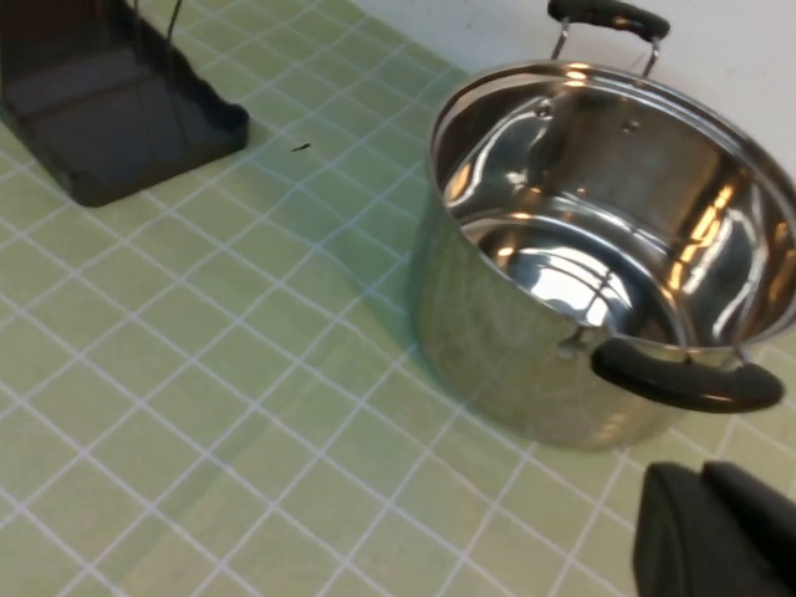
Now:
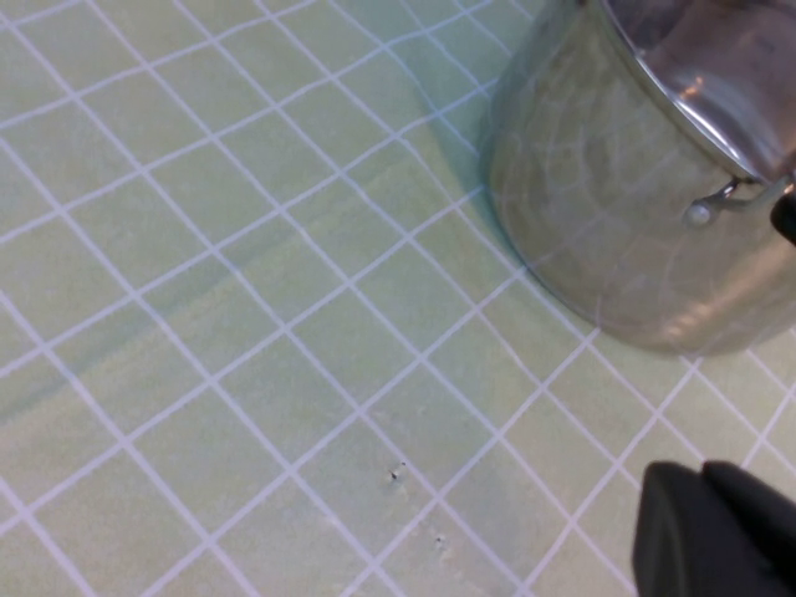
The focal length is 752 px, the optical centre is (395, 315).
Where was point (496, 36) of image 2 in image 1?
[409, 211]
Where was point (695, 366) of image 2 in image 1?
[625, 455]
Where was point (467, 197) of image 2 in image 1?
[405, 354]
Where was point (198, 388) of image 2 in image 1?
[212, 573]
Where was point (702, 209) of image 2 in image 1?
[565, 350]
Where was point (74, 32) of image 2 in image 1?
[70, 304]
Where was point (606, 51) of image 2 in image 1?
[467, 248]
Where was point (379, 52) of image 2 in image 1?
[314, 253]
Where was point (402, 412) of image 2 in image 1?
[380, 554]
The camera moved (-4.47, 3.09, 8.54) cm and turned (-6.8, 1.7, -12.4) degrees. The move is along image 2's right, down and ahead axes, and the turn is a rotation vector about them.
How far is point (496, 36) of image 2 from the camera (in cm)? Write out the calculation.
Match in image 1: (409, 211)
Lens distortion: small
Corrected for the turn = (409, 211) rotated by (6.8, -1.7, 12.4) degrees = (419, 122)
Parallax in y = 122 - 36 = 86 px
Pixels from centre = 122 - 315 = -193 px
Depth = (focal length * move down - pixels from centre * move ahead) / parallax = (752 * 3.09 - (-193) * 8.54) / 86 = (2323.68 - (-1648.22)) / 86 = 3971.9 / 86 = 46.2 cm
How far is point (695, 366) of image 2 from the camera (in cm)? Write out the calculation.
Match in image 1: (625, 455)
Lens distortion: small
Corrected for the turn = (625, 455) rotated by (6.8, -1.7, 12.4) degrees = (572, 406)
Parallax in x = 572 - 695 = -123 px
Pixels from centre = 572 - 395 = 177 px
Depth = (focal length * move right - pixels from centre * move ahead) / parallax = (752 * (-4.47) - 177 * 8.54) / (-123) = (-3361.44 - 1511.58) / (-123) = -4873.02 / (-123) = 39.6 cm
